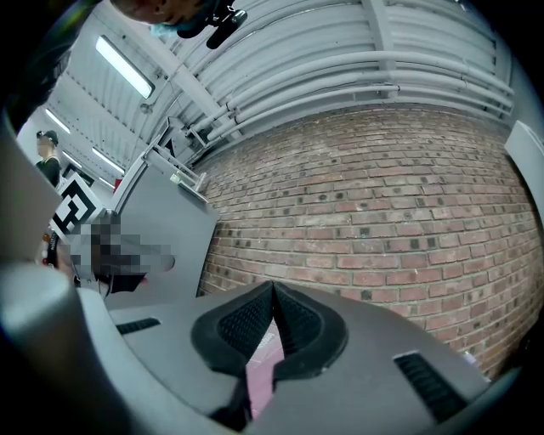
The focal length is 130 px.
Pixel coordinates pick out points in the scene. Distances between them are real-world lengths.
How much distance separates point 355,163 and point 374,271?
20.63 inches

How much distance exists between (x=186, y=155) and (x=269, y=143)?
1.49 meters

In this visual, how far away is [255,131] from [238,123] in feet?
0.88

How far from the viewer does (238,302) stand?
7.0 cm

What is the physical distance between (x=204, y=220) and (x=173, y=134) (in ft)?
5.57

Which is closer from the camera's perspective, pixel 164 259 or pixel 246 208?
pixel 164 259

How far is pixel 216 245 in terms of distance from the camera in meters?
0.78

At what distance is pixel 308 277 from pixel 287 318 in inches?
17.01

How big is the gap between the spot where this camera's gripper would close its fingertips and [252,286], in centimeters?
1.5

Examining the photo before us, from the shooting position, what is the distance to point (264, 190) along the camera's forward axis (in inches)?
31.02

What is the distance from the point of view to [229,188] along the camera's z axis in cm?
99.7

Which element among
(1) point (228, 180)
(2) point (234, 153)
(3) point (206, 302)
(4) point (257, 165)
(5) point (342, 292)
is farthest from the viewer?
(2) point (234, 153)

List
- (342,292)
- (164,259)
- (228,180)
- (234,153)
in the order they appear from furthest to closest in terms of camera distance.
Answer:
(234,153) → (228,180) → (164,259) → (342,292)

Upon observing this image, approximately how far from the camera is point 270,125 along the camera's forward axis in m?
1.23

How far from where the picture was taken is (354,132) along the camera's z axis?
666mm

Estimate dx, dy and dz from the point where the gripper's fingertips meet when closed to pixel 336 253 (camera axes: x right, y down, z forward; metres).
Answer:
(0.248, 0.083, 0.350)

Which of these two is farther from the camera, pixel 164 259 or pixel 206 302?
pixel 164 259

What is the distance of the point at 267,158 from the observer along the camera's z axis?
941mm

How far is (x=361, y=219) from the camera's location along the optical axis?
45.9 cm

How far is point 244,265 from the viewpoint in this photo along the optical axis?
24.39 inches

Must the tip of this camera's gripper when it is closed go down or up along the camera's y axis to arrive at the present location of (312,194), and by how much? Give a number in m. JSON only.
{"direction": "up", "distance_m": 0.169}

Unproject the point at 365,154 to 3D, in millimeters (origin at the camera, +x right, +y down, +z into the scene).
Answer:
(499, -350, 569)

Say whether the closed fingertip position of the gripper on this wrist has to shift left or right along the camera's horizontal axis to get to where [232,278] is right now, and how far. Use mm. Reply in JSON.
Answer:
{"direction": "left", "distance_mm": 207}

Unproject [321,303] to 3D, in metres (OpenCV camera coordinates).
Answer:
(0.030, 0.053, 0.069)

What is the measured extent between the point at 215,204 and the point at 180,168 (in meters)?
0.59

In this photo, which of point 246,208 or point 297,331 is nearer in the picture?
point 297,331

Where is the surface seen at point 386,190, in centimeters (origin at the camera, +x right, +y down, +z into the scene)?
(49.3, -12.1, 44.8)
